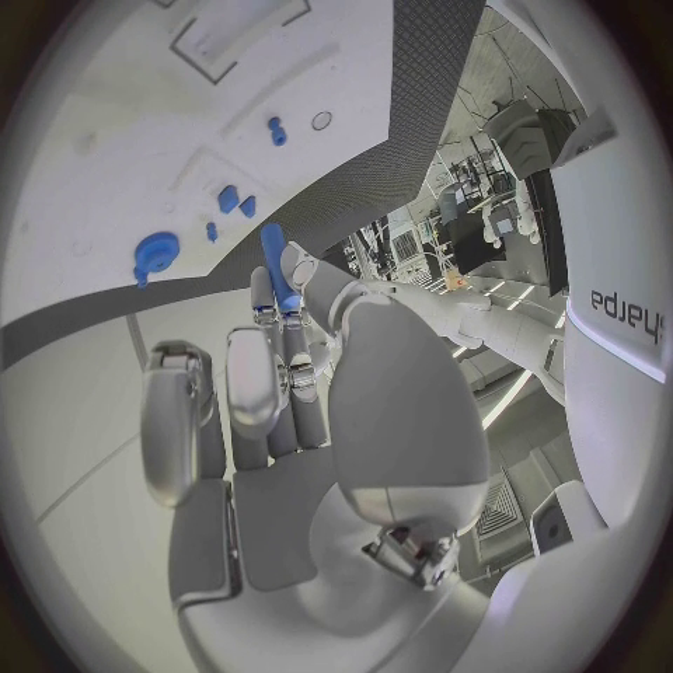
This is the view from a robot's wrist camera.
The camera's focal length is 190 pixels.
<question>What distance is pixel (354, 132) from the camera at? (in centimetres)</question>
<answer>Along the camera's viewing axis, pixel (354, 132) is 18 centimetres out.</answer>
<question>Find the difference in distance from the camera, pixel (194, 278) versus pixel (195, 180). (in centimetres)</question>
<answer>Depth-wise, pixel (194, 278) exceeds pixel (195, 180) by 19 centimetres.</answer>
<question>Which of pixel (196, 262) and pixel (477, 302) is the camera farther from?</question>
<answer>Between pixel (196, 262) and pixel (477, 302), the one lying at greater depth is pixel (477, 302).</answer>
